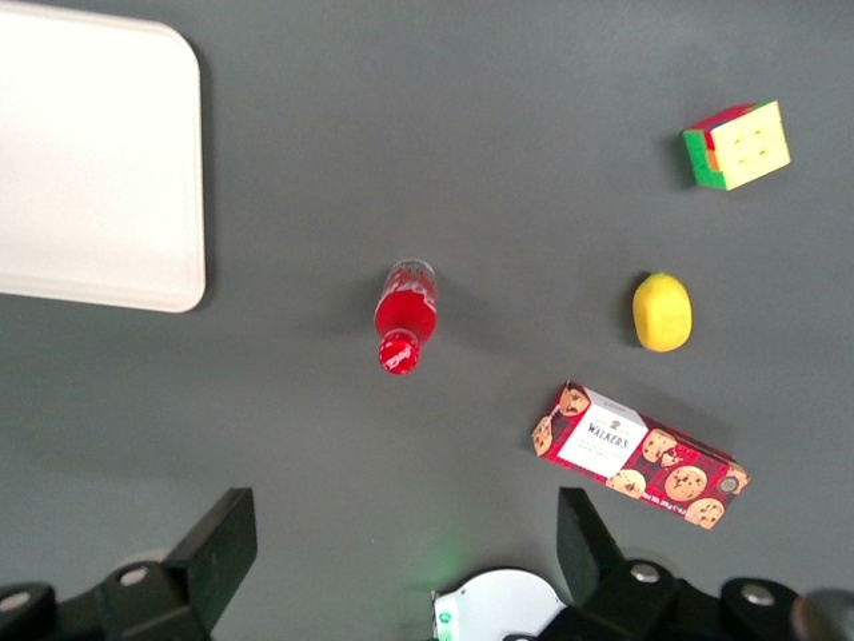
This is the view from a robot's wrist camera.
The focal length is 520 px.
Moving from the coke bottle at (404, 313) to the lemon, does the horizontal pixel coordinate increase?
yes
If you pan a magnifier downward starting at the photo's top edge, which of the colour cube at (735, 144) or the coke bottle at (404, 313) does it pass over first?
the colour cube
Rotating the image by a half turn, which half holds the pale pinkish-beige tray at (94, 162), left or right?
right
